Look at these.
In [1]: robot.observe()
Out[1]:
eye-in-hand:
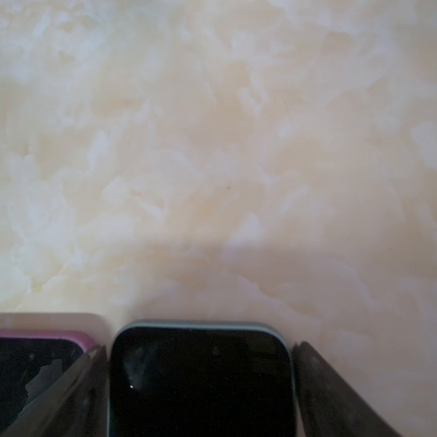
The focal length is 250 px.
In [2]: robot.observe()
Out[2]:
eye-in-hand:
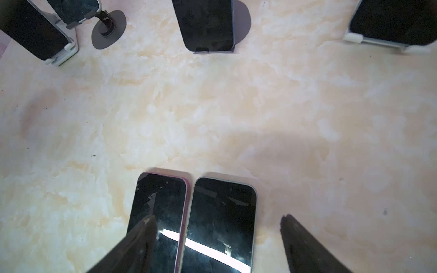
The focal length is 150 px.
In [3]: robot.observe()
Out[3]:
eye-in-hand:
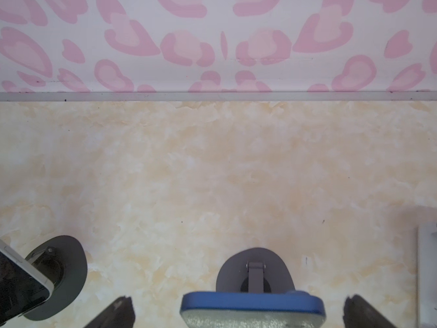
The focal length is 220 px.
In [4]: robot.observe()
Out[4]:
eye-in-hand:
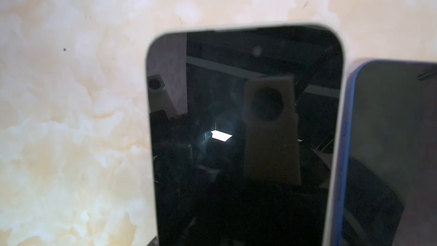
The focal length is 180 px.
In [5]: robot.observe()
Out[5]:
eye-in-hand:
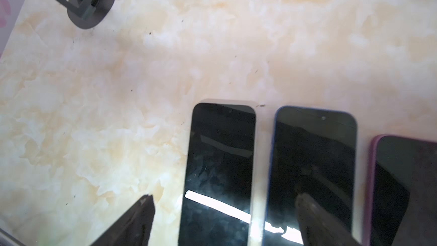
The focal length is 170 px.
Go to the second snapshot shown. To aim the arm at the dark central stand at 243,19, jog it 1.7 inches right and 5.1 inches up.
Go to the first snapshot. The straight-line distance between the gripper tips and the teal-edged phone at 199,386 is 0.4 inches.
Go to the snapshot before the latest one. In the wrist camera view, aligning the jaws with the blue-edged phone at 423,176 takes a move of 3.8 inches right and 1.3 inches up.
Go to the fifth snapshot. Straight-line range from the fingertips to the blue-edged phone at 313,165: 4.1 inches.
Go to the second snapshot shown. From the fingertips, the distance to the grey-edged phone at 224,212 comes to 2.8 inches.
